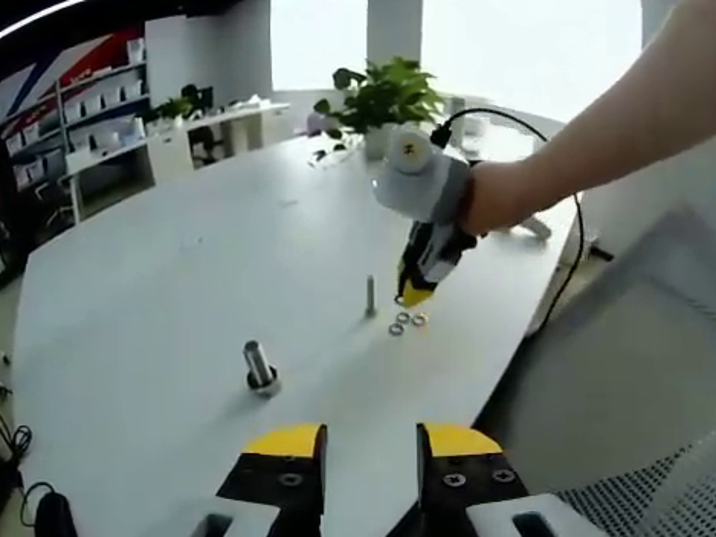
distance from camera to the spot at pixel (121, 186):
357 cm
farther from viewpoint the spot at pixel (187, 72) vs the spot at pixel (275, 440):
The spot at pixel (187, 72)
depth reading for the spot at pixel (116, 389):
30 cm
